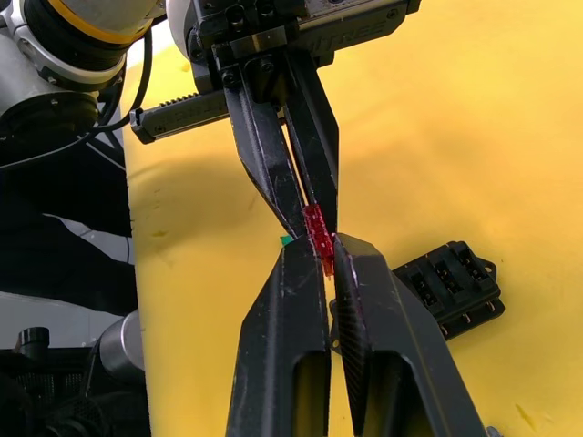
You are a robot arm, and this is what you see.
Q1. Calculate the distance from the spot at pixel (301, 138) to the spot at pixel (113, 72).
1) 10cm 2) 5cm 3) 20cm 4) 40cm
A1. 3

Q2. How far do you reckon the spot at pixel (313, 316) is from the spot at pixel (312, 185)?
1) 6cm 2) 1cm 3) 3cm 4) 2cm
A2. 1

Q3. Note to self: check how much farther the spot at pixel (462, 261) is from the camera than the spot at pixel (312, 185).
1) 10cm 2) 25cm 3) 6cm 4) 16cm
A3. 1

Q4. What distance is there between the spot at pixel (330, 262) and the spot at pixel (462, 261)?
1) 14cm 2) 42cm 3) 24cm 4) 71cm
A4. 1

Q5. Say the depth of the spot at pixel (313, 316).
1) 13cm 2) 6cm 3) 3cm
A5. 2

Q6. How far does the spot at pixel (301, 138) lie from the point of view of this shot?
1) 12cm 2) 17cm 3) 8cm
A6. 1

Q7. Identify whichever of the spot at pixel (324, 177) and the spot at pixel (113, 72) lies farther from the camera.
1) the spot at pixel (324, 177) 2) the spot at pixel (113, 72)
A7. 2

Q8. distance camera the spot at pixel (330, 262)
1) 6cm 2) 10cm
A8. 2

